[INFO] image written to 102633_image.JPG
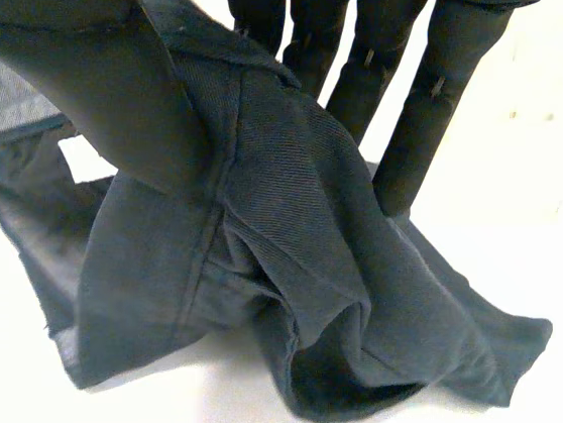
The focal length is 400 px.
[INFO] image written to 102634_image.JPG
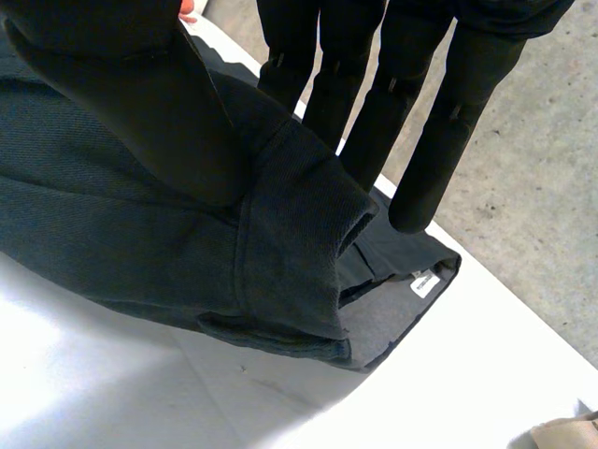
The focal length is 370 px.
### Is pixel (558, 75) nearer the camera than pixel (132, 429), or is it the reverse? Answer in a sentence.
It's pixel (132, 429).

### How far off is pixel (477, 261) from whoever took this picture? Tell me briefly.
Approximately 590 mm.

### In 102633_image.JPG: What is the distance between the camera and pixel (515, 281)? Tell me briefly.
532 mm.

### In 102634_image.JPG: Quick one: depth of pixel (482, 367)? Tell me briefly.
319 mm or so.

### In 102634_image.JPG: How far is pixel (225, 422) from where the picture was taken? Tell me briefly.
Roughly 157 mm from the viewpoint.

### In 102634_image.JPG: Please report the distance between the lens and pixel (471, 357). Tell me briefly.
About 318 mm from the camera.

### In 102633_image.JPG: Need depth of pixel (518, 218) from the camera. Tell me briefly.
Maybe 547 mm.

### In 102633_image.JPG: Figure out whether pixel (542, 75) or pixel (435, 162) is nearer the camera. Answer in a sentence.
Pixel (542, 75) is closer to the camera.

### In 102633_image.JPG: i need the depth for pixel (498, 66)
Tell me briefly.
528 mm, roughly.

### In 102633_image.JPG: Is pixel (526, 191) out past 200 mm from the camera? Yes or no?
Yes.

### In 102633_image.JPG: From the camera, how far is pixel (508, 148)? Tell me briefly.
Approximately 539 mm.

